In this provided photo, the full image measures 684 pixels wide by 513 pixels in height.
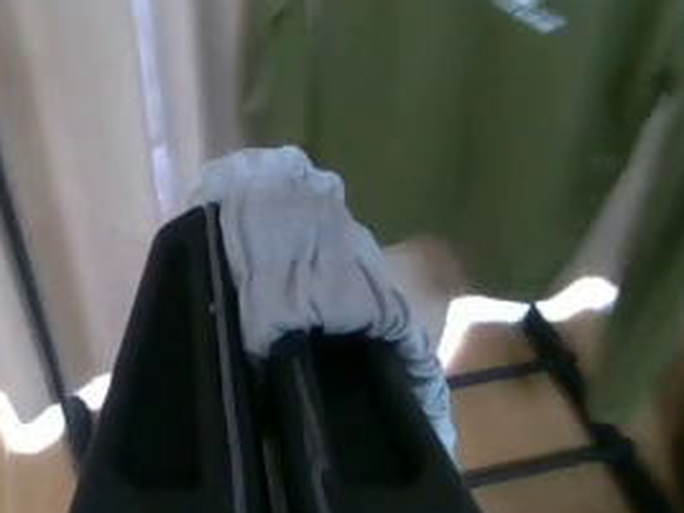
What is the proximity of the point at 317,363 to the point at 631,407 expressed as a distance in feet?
3.126

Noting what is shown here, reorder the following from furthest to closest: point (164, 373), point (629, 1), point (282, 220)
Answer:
point (629, 1), point (282, 220), point (164, 373)

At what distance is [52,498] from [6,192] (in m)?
0.624

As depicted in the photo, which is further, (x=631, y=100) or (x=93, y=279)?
(x=93, y=279)

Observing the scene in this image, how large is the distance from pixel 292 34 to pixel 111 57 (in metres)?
0.188

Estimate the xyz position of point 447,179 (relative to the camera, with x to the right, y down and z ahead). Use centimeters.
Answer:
(10.5, -8.1, 92.3)

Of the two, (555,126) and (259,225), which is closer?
(259,225)

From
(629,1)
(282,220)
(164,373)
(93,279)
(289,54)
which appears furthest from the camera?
(93,279)

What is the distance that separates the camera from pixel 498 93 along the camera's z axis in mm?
812

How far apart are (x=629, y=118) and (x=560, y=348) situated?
67.8 cm

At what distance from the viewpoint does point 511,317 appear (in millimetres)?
1440

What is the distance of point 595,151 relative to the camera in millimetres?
817

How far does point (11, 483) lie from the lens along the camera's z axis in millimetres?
1191

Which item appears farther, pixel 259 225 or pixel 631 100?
pixel 631 100

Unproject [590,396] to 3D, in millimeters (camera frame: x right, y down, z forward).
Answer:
(266, 155, 998)

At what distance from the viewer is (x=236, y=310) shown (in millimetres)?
102

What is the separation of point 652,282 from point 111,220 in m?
0.603

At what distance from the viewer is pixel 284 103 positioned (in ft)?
3.066

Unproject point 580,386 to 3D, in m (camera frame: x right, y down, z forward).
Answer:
(0.344, 0.194, 1.343)

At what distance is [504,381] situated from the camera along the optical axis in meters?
1.371

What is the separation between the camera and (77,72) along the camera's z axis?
86.9 cm

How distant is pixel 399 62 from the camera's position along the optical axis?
2.717ft

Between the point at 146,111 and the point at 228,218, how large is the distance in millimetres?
819
